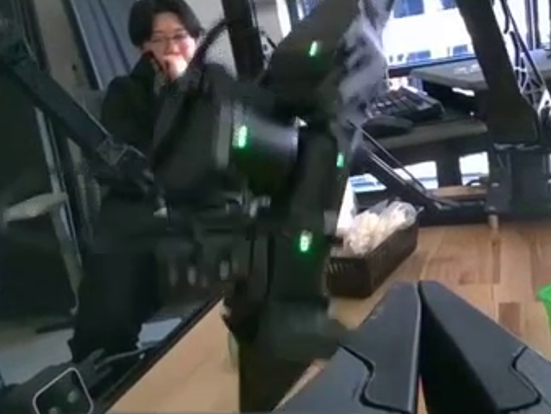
The distance from the camera to the surface at <437, 369> comes out to 0.08 m.
The estimated depth of the surface at <486, 43> from the camera is 0.55 m.
The distance from the camera to the surface at <358, 300> comes out to 0.56 m.
distance from the surface at <427, 118> to the surface at <486, 43> is roughly 0.53 m
The distance from the camera to the surface at <0, 123> is 2.62 m.
